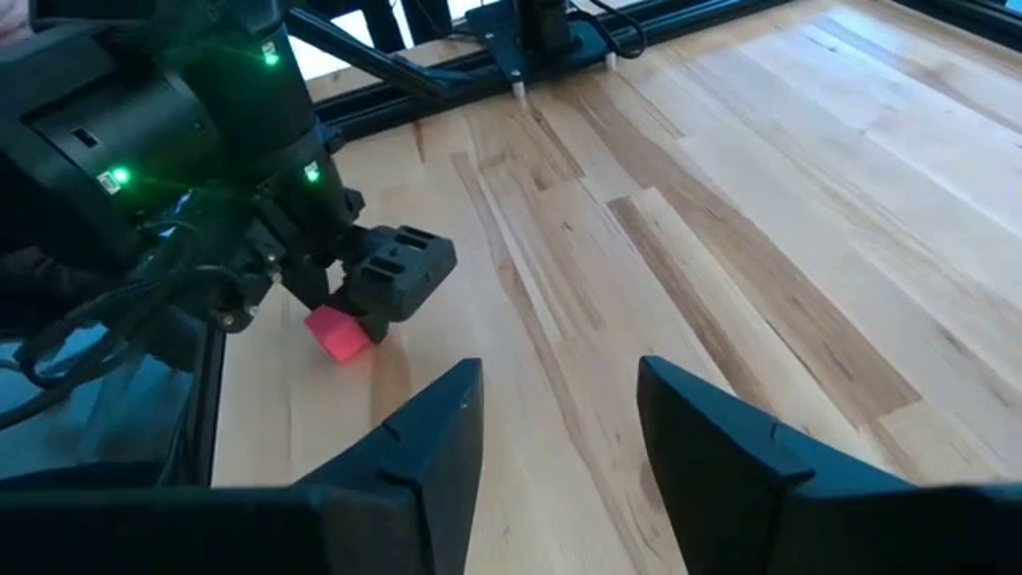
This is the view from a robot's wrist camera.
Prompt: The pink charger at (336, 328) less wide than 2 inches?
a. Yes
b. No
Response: a.

